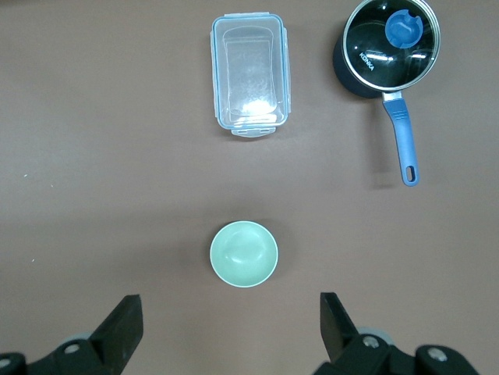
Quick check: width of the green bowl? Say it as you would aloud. five inches
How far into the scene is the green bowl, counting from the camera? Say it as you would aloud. twenty-five inches
